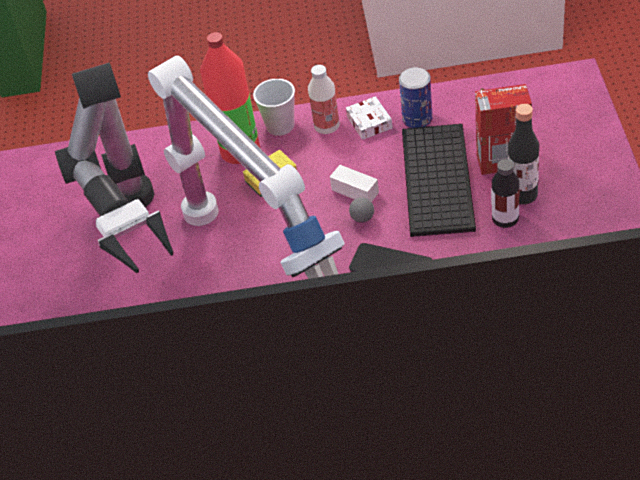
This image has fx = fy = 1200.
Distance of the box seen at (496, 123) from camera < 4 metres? yes
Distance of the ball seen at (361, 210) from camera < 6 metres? yes
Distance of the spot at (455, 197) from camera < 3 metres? yes
